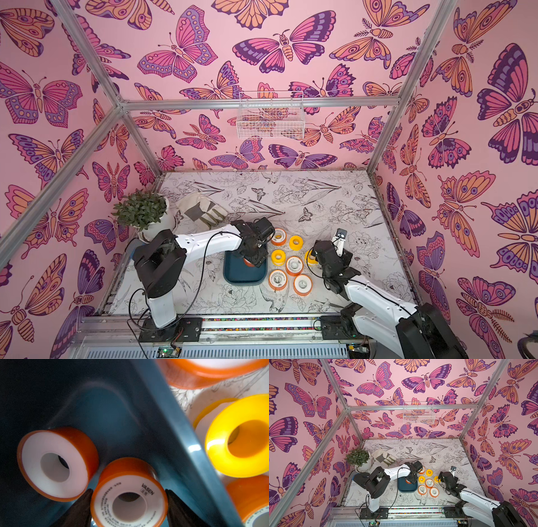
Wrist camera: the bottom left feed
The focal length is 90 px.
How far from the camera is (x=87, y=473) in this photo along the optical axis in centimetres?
9.1

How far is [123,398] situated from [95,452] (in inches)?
2.40

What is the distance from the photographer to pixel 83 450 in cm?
9.1

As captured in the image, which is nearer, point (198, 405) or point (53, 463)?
point (198, 405)

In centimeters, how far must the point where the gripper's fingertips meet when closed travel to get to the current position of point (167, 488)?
4.7

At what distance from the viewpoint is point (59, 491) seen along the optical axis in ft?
0.331

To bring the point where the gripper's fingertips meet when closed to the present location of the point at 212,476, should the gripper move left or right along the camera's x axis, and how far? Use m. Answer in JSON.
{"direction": "right", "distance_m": 0.030}

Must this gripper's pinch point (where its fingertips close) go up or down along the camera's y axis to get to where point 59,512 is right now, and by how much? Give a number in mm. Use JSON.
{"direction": "down", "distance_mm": 36}

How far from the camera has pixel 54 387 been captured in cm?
8.1

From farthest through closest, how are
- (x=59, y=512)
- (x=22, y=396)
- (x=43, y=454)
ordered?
(x=59, y=512) > (x=43, y=454) > (x=22, y=396)

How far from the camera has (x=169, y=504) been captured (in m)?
0.083

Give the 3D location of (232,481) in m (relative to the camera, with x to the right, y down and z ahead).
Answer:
(0.111, 0.040, 0.102)

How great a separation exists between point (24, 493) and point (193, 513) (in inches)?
6.38

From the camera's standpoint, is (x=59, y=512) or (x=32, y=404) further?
(x=59, y=512)

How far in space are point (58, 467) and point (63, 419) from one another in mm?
52

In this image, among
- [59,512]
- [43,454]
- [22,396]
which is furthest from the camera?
[59,512]

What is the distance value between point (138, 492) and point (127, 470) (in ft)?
0.061

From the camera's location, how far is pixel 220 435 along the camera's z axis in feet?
0.229

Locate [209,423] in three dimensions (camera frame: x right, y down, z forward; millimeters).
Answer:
(61, -13, 72)

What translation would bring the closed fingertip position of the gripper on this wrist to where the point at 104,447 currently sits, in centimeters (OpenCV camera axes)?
(-2.9, -4.4, 1.2)

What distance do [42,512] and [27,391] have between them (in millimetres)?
120

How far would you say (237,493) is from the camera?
94 millimetres

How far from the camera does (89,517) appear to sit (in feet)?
0.278

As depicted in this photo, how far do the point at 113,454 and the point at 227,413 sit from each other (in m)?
0.103

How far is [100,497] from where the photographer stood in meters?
0.077

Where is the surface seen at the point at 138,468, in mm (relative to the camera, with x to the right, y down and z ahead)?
(8, 22, 80)
